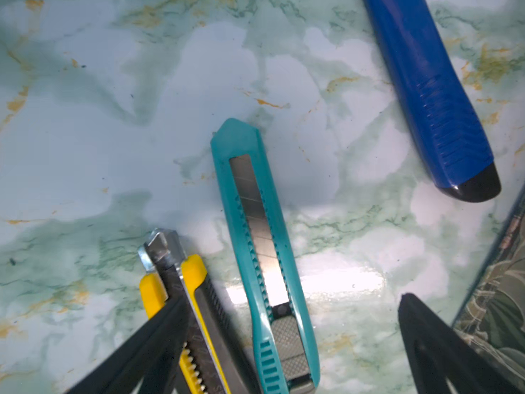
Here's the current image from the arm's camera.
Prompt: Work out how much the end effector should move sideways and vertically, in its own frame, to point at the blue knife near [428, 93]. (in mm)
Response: right: 71 millimetres; up: 66 millimetres

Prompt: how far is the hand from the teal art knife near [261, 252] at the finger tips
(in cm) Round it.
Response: about 3 centimetres

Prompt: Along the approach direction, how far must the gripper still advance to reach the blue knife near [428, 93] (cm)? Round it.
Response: about 6 centimetres

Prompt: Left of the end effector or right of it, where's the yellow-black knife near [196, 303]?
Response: left

